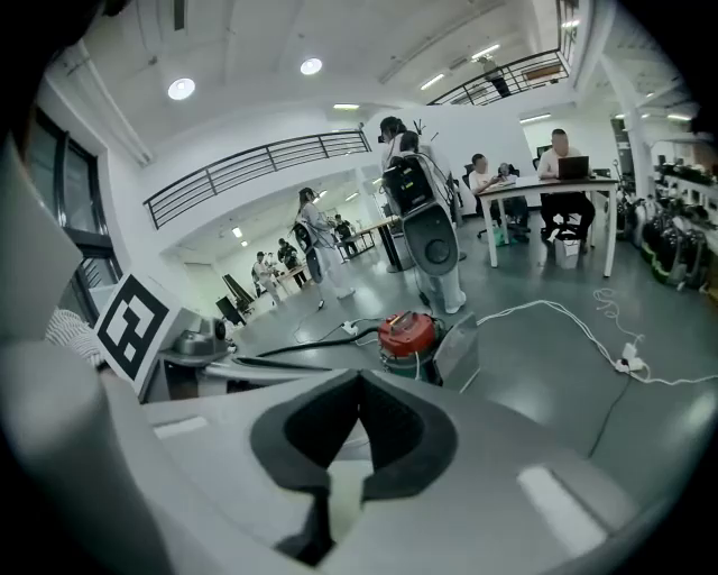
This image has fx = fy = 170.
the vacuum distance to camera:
2 feet.
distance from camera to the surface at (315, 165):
12 feet.
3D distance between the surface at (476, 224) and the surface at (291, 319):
13 feet.
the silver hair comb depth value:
No silver hair comb in this image.
